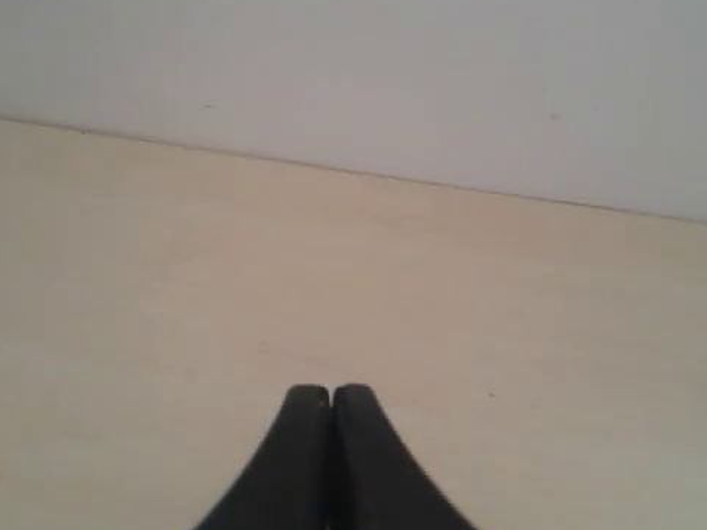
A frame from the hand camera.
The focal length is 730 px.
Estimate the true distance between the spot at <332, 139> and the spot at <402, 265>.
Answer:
93 mm
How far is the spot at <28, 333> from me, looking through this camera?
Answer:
423 mm
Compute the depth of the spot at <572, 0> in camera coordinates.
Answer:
340 mm
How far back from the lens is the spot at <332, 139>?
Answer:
467 mm
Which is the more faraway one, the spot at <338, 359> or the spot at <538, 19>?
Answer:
the spot at <338, 359>
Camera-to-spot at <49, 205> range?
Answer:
468 mm
